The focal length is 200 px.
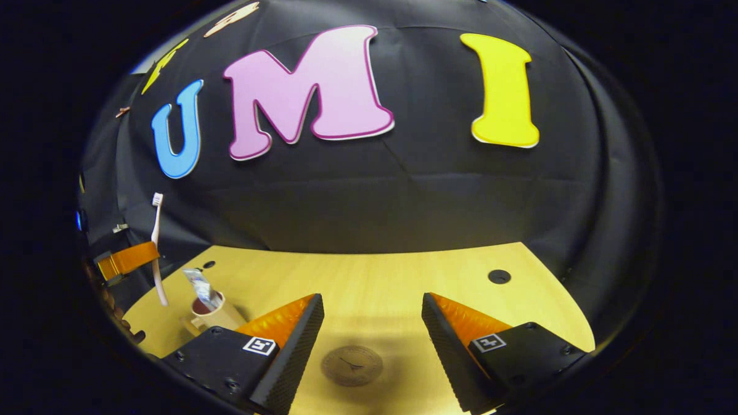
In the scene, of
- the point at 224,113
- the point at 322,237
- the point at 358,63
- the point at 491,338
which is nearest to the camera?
the point at 491,338

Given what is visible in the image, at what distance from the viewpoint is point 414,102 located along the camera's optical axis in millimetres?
296

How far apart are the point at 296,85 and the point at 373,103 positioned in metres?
0.156

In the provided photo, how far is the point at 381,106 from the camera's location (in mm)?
304

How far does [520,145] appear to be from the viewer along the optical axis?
30.1 cm

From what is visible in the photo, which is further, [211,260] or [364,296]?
[211,260]

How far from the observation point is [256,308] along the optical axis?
323 mm

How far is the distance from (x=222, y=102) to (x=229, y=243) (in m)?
0.535

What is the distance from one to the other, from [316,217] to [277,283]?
0.698ft

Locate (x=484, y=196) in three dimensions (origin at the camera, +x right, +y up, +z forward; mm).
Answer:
(251, 29, 380)

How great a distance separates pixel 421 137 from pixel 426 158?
47 millimetres

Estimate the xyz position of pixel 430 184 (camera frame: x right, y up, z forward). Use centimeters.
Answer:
(12.1, 5.3, 37.9)

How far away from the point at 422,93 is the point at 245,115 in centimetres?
35.6

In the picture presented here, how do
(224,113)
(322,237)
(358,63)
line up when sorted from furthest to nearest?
(322,237), (224,113), (358,63)

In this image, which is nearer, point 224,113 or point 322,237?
point 224,113

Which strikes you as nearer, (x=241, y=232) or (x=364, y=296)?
(x=364, y=296)

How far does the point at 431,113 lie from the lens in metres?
0.304

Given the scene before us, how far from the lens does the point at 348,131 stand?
1.089 ft

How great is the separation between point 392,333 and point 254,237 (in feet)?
1.621

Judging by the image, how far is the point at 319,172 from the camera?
0.384 m

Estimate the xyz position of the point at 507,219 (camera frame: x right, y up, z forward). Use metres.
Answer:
(0.341, -0.032, 0.401)

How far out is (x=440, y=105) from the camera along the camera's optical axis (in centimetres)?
29.3

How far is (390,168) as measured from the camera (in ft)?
1.207
